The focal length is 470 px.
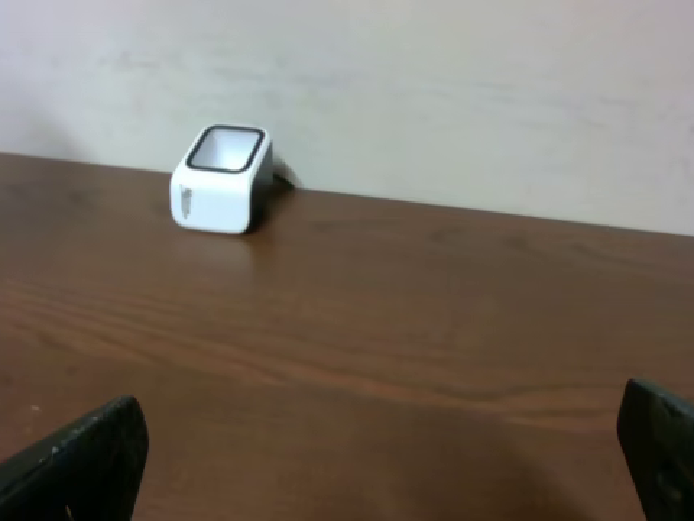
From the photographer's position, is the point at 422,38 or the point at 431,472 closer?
the point at 431,472

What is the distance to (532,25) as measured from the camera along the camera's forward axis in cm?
47.0

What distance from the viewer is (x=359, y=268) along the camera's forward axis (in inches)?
18.03

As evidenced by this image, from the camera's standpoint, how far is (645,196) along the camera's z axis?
1.723 ft

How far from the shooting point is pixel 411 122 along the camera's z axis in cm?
54.5

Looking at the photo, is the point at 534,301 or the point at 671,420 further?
the point at 534,301

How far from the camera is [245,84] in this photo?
22.38 inches

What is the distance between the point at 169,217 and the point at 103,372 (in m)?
0.24

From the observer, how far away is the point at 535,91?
1.638ft

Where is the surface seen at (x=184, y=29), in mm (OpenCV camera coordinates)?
(-189, -269, 553)

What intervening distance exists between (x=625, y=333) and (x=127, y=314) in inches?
16.18

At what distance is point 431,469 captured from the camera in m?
0.27

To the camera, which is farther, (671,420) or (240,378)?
(240,378)

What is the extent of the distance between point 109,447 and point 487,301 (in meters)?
0.37

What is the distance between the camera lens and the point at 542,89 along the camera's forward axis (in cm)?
49.6

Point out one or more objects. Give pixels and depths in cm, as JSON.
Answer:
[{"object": "scanner", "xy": [221, 180], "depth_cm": 47.9}]

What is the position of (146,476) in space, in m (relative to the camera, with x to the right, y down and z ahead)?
(-0.110, 0.119, 0.264)

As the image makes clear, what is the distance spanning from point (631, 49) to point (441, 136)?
0.21 meters
